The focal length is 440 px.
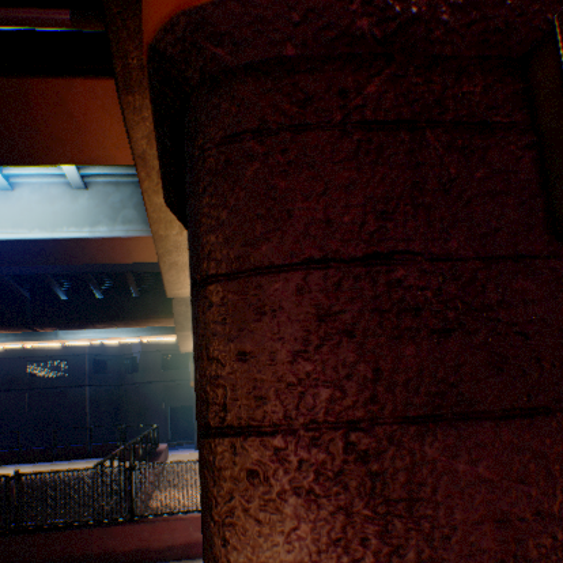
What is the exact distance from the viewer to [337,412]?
3.50 ft

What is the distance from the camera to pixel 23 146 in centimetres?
683

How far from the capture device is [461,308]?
120 centimetres

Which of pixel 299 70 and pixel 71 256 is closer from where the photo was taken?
pixel 299 70

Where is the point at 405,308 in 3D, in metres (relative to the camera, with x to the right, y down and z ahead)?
(0.32, 0.08, 1.17)

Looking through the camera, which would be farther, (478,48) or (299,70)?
(478,48)

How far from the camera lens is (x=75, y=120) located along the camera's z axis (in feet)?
21.1

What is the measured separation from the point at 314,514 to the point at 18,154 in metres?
7.89

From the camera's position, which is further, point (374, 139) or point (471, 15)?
point (471, 15)

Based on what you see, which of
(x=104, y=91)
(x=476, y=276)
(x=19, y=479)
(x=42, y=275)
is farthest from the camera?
(x=42, y=275)

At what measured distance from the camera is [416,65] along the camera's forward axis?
4.51ft

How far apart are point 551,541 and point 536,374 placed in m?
0.41

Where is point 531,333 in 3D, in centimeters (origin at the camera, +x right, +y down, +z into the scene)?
(65, 15, 122)

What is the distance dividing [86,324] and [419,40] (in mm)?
22267

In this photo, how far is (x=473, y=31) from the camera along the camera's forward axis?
1.42 metres

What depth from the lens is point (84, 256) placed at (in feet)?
38.6

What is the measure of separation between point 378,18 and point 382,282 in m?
0.75

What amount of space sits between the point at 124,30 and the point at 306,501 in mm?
4655

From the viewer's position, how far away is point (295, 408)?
1066mm

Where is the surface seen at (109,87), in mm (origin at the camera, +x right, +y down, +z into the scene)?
(-2300, -2521, 5906)

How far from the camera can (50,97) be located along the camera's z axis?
592 cm

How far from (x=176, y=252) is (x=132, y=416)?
118 ft

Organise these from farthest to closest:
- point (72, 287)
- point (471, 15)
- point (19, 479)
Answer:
point (72, 287) → point (19, 479) → point (471, 15)
